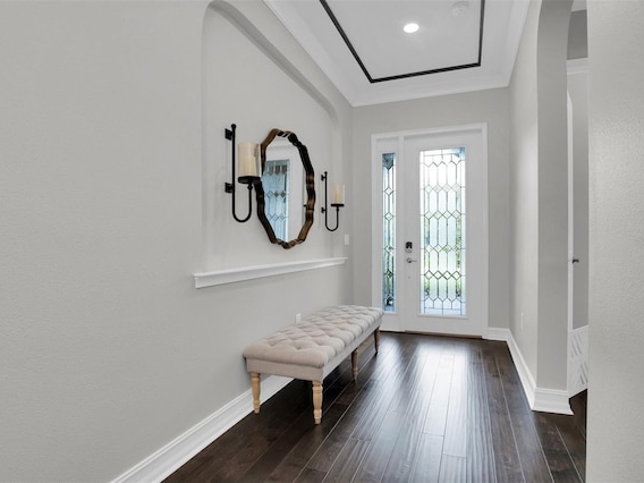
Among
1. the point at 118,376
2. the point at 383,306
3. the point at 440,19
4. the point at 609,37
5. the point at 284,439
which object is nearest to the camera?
the point at 609,37

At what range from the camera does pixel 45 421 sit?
50.1 inches

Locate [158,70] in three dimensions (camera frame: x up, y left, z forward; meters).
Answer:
(0.75, 0.73, 1.77)

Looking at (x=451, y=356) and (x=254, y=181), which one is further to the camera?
(x=451, y=356)

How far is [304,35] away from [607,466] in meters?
3.25

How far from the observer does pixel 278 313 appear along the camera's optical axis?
2874mm

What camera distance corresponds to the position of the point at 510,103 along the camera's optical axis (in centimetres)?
411

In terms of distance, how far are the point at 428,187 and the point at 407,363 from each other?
2027 millimetres

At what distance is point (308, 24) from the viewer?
126 inches

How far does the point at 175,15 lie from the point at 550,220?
2.38 m

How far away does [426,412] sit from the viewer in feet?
7.97

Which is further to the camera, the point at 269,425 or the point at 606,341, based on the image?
the point at 269,425

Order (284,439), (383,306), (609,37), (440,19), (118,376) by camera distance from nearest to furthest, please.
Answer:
(609,37), (118,376), (284,439), (440,19), (383,306)

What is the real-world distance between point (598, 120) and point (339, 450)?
1763 mm

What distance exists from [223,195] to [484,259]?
3.03 metres

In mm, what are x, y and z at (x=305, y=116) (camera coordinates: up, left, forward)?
(1122, 150, 3608)

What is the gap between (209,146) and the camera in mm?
2246

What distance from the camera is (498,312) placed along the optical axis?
426cm

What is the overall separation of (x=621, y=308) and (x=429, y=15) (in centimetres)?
277

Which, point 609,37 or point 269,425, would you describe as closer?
point 609,37

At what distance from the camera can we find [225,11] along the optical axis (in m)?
2.40

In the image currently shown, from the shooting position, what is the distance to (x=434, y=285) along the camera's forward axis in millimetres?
4522

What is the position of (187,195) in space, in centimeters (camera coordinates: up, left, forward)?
(22, 65, 195)
